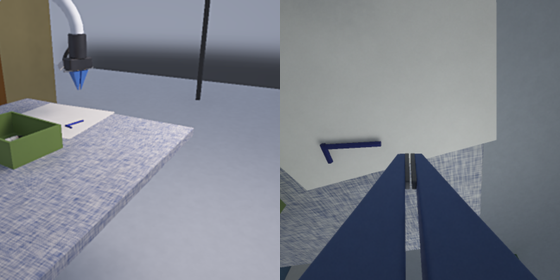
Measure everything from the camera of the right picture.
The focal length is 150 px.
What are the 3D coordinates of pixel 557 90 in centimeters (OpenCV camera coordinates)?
(76.3, -27.8, 90.8)

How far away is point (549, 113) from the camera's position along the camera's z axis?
0.989m

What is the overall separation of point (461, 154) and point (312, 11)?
0.221 m

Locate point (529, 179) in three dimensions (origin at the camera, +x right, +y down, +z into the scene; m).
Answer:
(0.909, 0.326, 1.341)

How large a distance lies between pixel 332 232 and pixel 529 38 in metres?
1.065

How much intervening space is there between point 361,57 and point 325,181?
194mm

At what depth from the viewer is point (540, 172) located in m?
1.305

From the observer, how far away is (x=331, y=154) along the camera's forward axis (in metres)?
0.197

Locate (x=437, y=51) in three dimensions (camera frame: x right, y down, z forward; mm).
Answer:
(16, -84, 142)

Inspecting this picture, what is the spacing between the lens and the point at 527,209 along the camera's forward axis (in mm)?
1612

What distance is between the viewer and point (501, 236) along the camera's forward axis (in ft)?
6.373

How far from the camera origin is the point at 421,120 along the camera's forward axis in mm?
182

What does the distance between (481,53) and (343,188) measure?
26.4cm

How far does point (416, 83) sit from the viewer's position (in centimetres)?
15.7

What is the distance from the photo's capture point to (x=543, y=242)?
2.124 meters

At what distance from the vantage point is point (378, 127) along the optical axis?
0.592 feet
